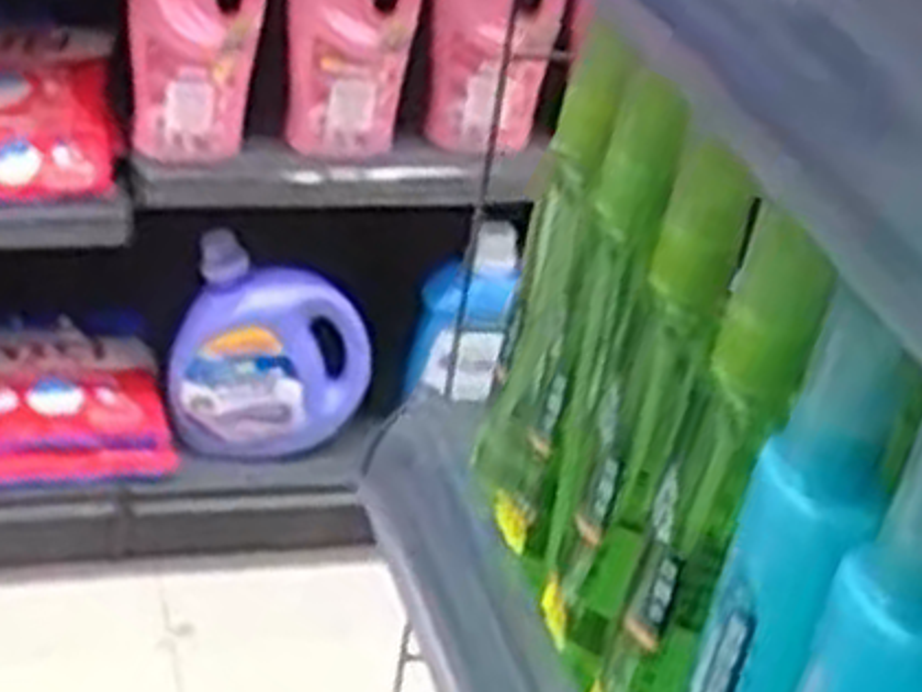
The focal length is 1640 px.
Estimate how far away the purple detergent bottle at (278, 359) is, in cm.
188.7
